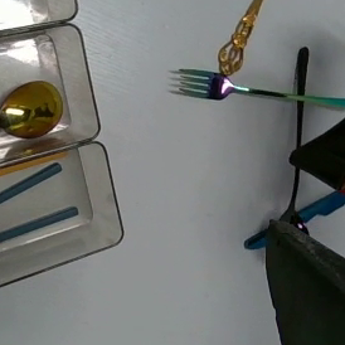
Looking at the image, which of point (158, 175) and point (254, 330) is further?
point (254, 330)

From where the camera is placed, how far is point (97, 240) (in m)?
0.41

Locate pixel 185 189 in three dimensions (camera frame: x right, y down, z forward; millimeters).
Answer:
(11, 15, 446)

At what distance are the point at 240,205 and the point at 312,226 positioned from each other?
3.99 inches

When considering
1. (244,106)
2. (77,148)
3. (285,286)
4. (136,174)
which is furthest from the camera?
(244,106)

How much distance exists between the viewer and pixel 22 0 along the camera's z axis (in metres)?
0.35

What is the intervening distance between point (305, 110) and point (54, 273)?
0.29 metres

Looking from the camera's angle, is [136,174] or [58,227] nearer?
[58,227]

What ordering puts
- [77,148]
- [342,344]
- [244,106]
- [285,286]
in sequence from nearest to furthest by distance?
[342,344] < [285,286] < [77,148] < [244,106]

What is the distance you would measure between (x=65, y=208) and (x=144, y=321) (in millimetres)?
134

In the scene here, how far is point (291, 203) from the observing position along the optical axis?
0.51 meters

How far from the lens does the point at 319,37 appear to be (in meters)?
0.49

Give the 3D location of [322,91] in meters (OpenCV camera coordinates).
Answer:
(0.151, -0.082, 0.507)

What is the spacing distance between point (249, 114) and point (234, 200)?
0.272 ft

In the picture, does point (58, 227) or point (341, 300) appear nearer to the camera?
point (341, 300)

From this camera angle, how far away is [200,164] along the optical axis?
1.474 feet

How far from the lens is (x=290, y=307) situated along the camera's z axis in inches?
4.90

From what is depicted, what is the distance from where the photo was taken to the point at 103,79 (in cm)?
39.3

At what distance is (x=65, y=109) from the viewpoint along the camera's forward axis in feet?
1.25

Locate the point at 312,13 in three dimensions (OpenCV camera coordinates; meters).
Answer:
(0.135, -0.154, 0.484)

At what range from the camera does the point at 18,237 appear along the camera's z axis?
379 mm

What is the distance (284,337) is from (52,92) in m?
0.28

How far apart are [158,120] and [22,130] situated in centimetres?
11.7
